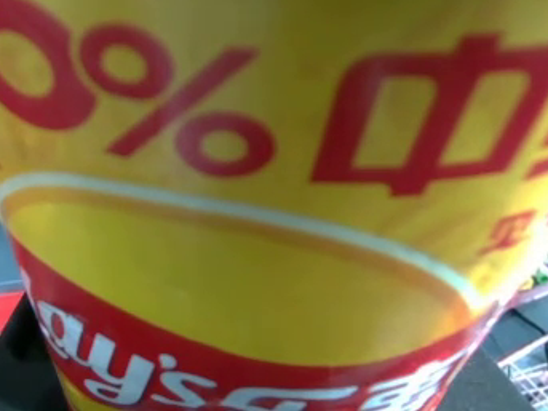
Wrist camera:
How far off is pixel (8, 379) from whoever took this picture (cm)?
About 8 centimeters.

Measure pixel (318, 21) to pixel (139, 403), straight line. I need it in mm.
About 50 millimeters.

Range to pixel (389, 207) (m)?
About 0.05 meters.

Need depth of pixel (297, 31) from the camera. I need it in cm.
About 4 centimeters.

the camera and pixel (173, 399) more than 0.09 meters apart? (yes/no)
No.

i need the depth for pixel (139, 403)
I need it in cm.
About 6 centimeters.

